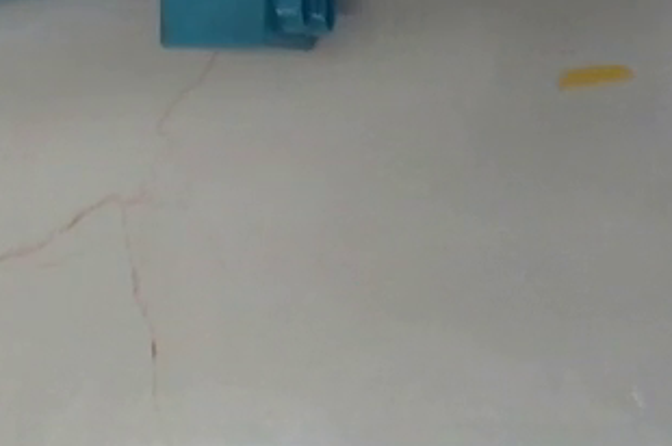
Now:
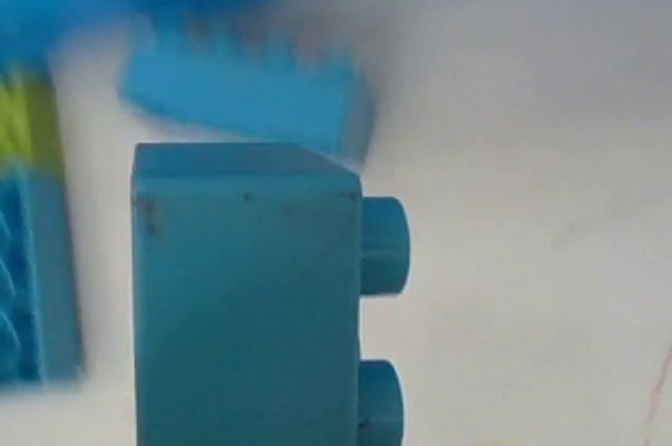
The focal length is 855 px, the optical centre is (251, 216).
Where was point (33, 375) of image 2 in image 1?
out of view
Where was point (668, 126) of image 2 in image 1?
out of view
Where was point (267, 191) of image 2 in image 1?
moved
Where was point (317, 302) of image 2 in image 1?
moved
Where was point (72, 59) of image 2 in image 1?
out of view
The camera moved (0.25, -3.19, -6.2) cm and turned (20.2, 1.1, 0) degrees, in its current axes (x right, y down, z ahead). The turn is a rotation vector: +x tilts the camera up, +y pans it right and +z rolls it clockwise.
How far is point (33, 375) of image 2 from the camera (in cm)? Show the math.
Match in image 1: out of view, so can't triangulate
Depth by eye ≈ 23.8 cm
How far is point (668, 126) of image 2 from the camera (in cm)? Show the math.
Match in image 1: out of view, so can't triangulate
Depth by eye ≈ 21.2 cm
